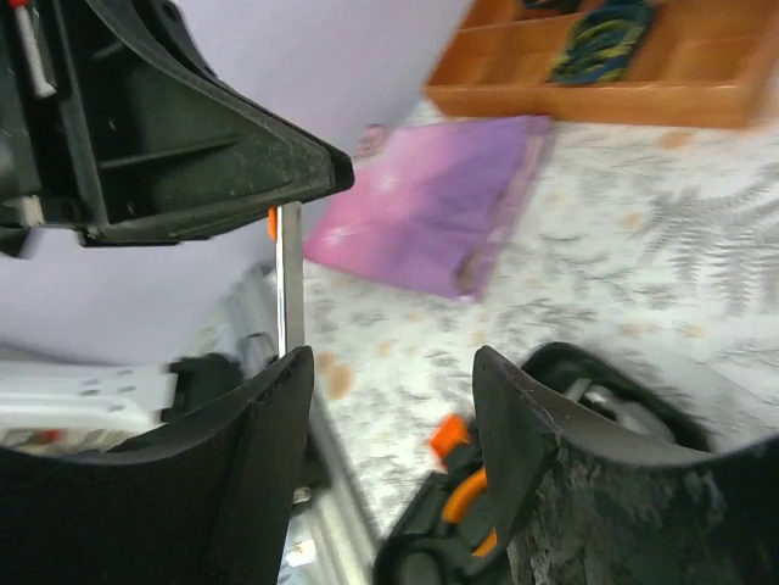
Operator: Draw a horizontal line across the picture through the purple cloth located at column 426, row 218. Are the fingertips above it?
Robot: No
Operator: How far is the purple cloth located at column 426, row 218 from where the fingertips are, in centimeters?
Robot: Roughly 37.8 centimeters
